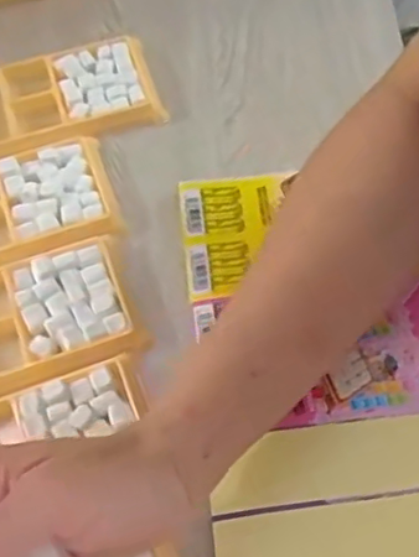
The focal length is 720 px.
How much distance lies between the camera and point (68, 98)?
0.489m

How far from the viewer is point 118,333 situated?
0.386m

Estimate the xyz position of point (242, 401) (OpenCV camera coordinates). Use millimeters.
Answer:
(14, 52, 299)

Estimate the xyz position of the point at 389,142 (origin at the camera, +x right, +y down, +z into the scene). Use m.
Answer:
(0.082, -0.061, 0.327)

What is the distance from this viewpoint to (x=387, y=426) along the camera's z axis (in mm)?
350

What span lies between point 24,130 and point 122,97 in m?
0.069

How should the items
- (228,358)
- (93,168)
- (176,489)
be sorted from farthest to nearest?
(93,168), (228,358), (176,489)

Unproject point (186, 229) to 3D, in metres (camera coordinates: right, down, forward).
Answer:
(-0.013, -0.028, 0.426)

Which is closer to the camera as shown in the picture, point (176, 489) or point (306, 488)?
point (176, 489)

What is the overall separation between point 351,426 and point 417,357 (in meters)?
0.054

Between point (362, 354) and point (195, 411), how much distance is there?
0.122 meters

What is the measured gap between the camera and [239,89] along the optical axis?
0.492m

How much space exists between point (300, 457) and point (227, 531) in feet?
0.164

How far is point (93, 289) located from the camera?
0.405 meters

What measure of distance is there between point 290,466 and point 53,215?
20.5 centimetres

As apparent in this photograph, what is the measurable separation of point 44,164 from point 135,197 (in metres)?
0.059

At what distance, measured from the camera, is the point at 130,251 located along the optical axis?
0.423 m

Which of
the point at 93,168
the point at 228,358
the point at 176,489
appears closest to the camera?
the point at 176,489

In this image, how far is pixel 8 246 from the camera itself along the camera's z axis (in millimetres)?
425

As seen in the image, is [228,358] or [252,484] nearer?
[228,358]

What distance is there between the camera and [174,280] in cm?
41.9

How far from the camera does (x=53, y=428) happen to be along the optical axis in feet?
1.172

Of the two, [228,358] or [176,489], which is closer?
[176,489]
